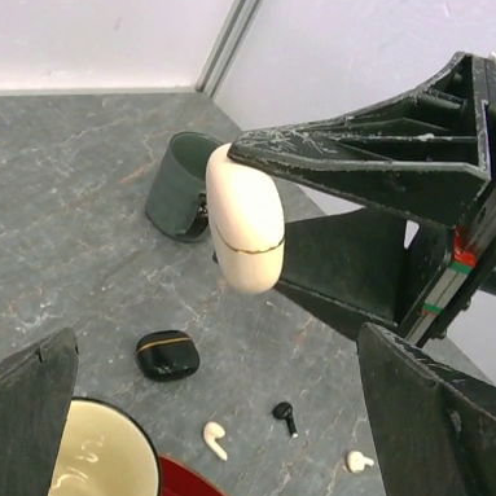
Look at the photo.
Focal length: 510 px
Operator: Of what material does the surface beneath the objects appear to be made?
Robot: The surface appears to be made of grey veined stone, or of a laminate imitating it.
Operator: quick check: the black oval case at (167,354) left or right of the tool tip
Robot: Left.
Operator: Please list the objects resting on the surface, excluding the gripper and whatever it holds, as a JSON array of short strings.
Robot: ["dark green cup", "black oval case", "white earbud", "black earbud", "white earbud", "cream cup with dark rim", "red dish"]
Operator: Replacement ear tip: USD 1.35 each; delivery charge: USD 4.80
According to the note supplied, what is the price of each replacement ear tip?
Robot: Each replacement ear tip costs USD 1.35.
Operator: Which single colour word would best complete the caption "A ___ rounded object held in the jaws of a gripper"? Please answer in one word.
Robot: White
